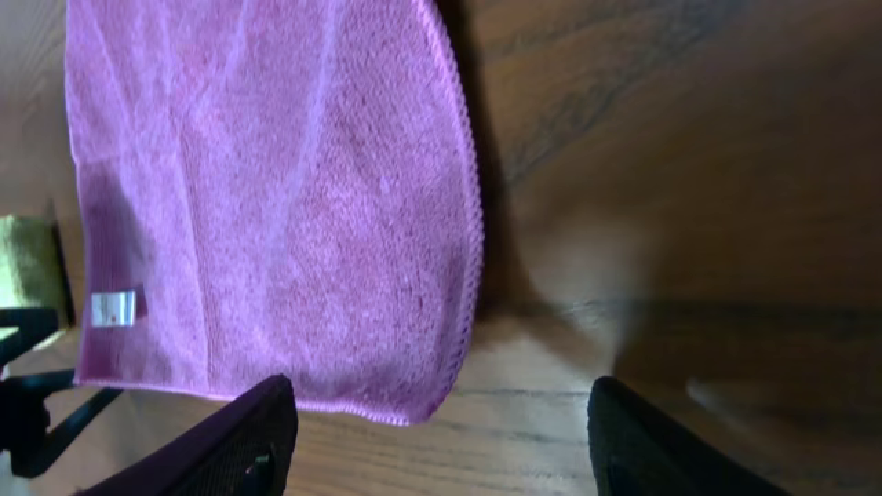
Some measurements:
(1) Find: distance between gripper tips and the small white tag.
Solution: 28.0 centimeters.
(2) For alignment with the purple cloth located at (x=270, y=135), what lateral step should the arm take?
Solution: 6.5 centimeters left, more or less.
(3) How far away along the pointing direction is the purple cloth from the gripper fingertips?
Solution: That'd be 10.3 centimeters.
(4) How much up or down, in gripper terms, separates the jaws' aim from the purple cloth?
Solution: You need 3.8 centimeters up.
